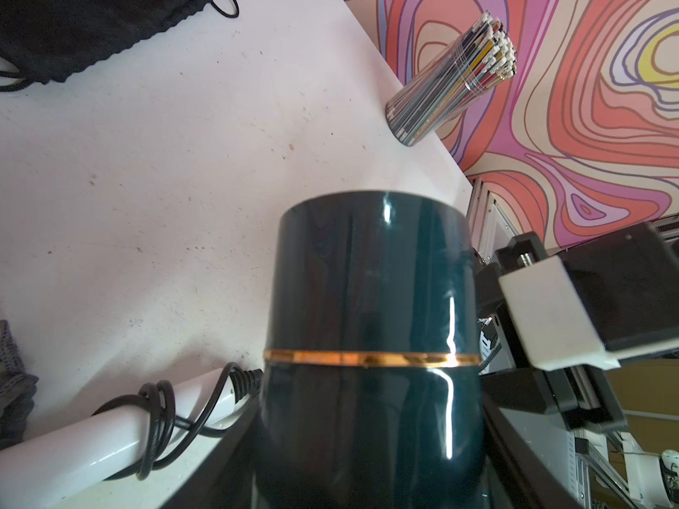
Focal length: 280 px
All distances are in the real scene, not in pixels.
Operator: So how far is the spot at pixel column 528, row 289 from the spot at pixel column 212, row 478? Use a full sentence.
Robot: The spot at pixel column 212, row 478 lies at a distance from the spot at pixel column 528, row 289 of about 10.6 centimeters.
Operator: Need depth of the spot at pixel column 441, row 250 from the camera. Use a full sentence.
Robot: In this image, the depth of the spot at pixel column 441, row 250 is roughly 7.0 centimeters.
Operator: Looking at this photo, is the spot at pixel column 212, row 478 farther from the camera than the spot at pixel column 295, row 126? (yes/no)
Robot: no
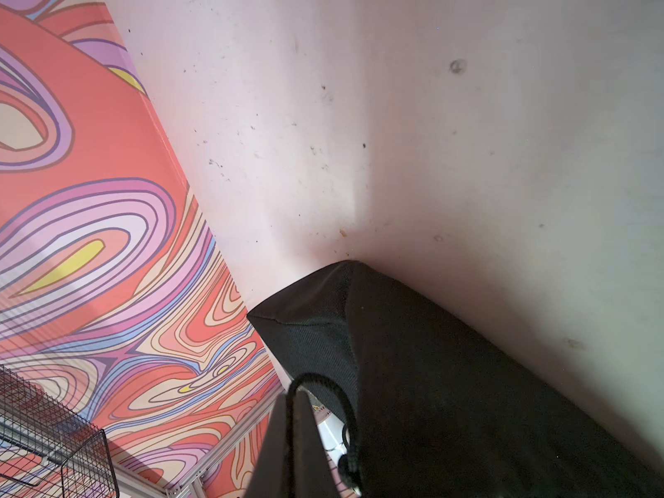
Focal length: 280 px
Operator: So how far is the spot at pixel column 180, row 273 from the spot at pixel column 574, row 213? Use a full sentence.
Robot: The spot at pixel column 574, row 213 lies at a distance from the spot at pixel column 180, row 273 of about 62.5 centimeters.
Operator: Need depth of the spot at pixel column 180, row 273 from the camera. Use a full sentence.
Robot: In this image, the depth of the spot at pixel column 180, row 273 is roughly 57.3 centimeters.
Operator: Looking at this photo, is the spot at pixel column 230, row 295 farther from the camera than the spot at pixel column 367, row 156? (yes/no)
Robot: yes
